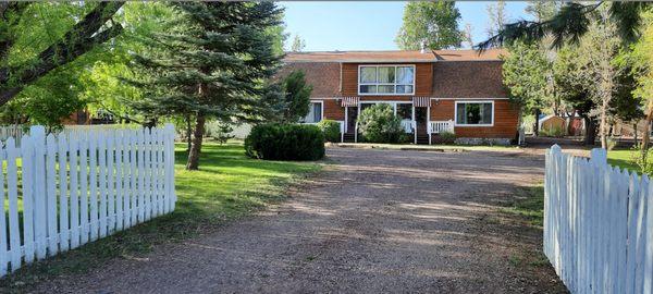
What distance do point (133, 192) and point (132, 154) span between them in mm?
526

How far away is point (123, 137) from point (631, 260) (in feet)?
19.9

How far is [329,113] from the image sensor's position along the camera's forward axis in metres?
35.6

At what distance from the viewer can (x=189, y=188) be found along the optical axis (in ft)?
34.6

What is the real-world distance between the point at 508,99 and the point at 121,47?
27687mm

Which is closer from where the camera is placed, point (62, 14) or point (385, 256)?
point (385, 256)

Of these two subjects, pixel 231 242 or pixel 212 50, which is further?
pixel 212 50

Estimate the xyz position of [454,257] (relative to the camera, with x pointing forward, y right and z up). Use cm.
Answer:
(603, 144, -124)

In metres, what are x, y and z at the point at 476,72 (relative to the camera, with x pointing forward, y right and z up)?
(34.03, 9.50, 4.73)

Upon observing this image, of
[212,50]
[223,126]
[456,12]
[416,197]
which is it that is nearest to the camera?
[416,197]

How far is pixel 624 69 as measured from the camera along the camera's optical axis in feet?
82.2

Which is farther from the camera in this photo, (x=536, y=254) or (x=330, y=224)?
(x=330, y=224)

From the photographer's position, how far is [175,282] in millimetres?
5039

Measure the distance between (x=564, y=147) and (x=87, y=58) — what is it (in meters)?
25.7

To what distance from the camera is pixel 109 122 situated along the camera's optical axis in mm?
37438

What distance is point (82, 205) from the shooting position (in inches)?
247

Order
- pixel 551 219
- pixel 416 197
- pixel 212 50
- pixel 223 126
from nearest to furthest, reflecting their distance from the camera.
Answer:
pixel 551 219 → pixel 416 197 → pixel 212 50 → pixel 223 126

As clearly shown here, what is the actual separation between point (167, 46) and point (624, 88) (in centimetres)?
2343

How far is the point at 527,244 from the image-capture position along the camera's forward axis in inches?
267

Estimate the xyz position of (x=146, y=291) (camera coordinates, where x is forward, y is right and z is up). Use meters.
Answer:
(4.80, -1.61, -1.29)

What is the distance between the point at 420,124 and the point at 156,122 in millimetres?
19609

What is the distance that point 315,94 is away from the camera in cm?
3575

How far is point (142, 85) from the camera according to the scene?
14.0 metres
